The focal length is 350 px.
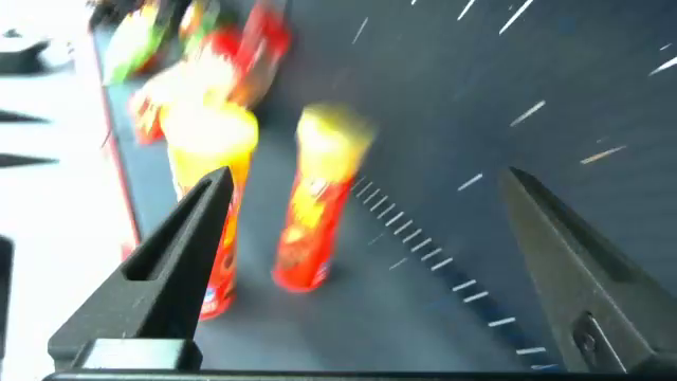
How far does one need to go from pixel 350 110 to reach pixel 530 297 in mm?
315

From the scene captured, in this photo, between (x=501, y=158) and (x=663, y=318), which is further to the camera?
(x=501, y=158)

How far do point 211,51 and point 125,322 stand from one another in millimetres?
633

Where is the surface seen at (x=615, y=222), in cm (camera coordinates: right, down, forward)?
(22.5, 2.8, 27.7)

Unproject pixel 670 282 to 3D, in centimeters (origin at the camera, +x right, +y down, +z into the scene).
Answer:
(25.1, 7.1, 25.9)

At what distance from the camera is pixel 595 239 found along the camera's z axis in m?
0.08

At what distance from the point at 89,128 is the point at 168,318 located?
0.69 metres

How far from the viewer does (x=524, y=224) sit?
0.341 ft

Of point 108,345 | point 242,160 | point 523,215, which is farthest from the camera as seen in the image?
point 242,160

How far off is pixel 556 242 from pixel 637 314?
0.02 m

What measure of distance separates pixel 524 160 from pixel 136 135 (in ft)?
1.96

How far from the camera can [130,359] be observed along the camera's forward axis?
60mm

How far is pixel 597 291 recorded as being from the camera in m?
0.07

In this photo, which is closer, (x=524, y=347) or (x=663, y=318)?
(x=663, y=318)

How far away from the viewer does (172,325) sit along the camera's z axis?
79mm

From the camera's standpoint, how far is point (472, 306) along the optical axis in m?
0.37

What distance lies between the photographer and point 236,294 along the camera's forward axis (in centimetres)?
39.3

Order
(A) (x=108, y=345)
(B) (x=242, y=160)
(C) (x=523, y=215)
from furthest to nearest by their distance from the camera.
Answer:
1. (B) (x=242, y=160)
2. (C) (x=523, y=215)
3. (A) (x=108, y=345)

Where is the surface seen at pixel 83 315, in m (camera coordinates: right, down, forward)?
(-0.051, 0.025, 0.068)

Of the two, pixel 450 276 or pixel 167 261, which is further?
pixel 450 276

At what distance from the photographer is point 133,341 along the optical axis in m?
0.06

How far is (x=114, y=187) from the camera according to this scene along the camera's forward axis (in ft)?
1.61
